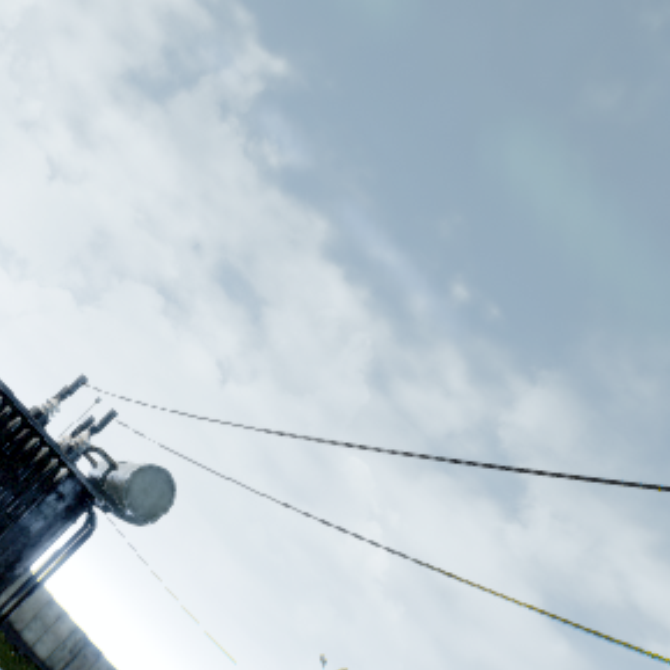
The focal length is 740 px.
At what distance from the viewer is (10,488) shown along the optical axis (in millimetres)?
10207

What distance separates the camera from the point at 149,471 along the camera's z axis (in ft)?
37.3

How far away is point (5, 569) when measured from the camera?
418 inches

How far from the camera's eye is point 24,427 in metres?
10.9
